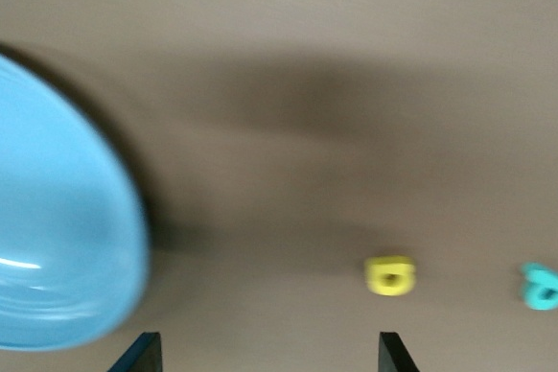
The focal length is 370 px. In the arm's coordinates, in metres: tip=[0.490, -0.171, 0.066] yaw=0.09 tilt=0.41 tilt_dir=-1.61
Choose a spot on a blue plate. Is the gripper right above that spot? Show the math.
Blue plate: pixel (52, 244)
Going straight down, the gripper lands at: (283, 245)
Gap right in the picture ≈ -0.143 m
Gap up in the picture ≈ 0.003 m
Picture right, in the arm's axes = (cos(yaw), sin(yaw)) = (cos(0.09), sin(0.09)) = (0.996, 0.090)
Picture up, in the arm's axes = (-sin(yaw), cos(yaw)) = (-0.090, 0.996)
Move = gap right × picture right + gap up × picture up = -0.143 × (0.996, 0.090) + 0.003 × (-0.090, 0.996) = (-0.143, -0.010) m
Target = tip + move = (0.490, -0.171) + (-0.143, -0.010) = (0.347, -0.181) m
Length of the move = √((-0.143)² + (-0.010)²) = 0.143 m
Lined up (within 0.02 m)? 0.143 ≥ 0.02, so no
